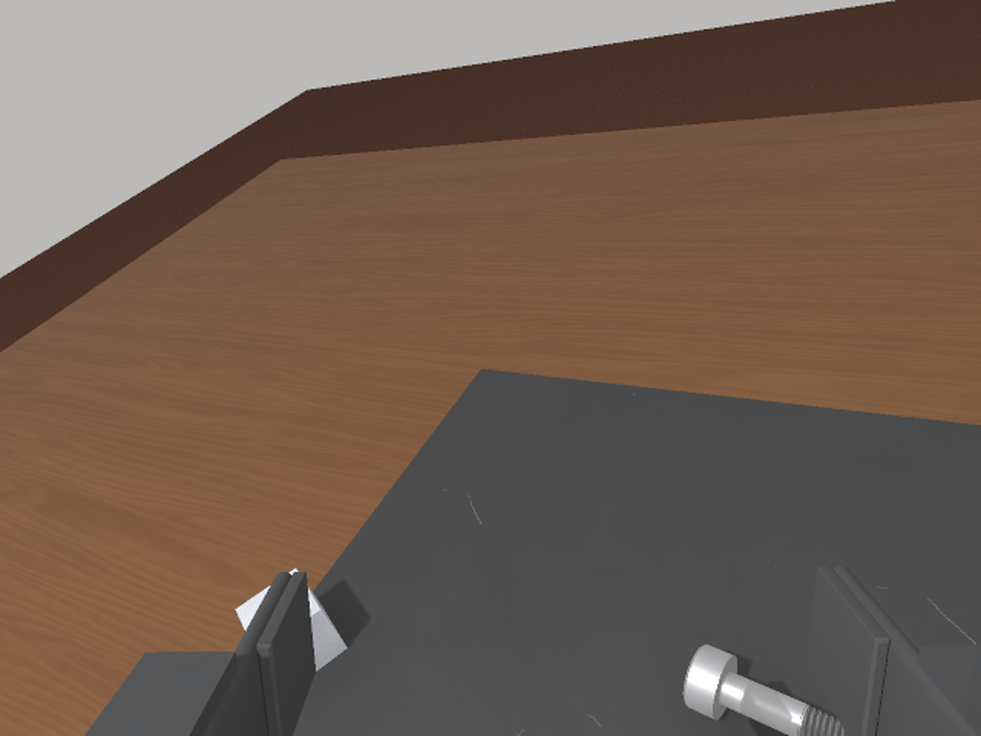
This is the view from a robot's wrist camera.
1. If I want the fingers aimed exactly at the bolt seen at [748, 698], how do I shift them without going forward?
Right 0.102 m, then down 0.149 m
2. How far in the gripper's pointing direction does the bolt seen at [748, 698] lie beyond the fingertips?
Approx. 0.159 m
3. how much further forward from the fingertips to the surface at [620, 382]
Approx. 0.425 m
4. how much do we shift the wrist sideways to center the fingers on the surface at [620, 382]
Right 0.083 m
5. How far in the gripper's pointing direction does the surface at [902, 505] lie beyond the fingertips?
Approx. 0.260 m
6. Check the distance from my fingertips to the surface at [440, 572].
Approx. 0.340 m
